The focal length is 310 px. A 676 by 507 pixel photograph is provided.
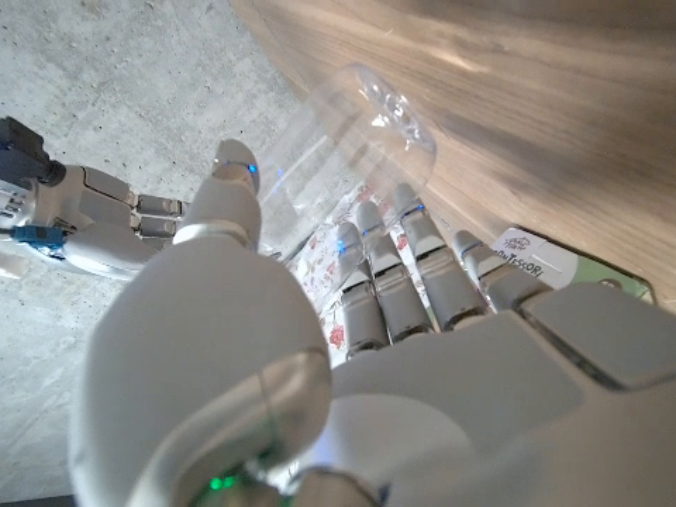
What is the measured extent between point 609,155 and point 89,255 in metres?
0.33

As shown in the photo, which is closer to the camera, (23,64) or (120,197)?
(120,197)

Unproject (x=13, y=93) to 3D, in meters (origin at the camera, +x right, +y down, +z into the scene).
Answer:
(-0.551, -0.249, 0.560)

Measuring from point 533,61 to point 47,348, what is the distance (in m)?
1.14

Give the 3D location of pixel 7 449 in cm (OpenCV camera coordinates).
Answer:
(-97.1, 53.3, 94.6)

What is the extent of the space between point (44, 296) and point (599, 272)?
3.386 ft

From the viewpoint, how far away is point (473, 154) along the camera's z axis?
0.696 feet

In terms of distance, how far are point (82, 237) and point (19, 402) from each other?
988mm

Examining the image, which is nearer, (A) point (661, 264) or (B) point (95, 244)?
(A) point (661, 264)

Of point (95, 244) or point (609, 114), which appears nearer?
point (609, 114)

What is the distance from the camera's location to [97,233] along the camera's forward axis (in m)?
0.27

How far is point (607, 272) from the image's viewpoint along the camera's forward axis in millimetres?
162

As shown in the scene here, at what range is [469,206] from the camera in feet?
0.94

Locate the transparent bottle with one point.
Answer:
(378,113)

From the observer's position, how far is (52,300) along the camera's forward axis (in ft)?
2.55

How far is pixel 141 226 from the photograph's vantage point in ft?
1.11

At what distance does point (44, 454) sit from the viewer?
40.12 inches

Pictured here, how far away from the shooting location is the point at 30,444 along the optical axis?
973 mm
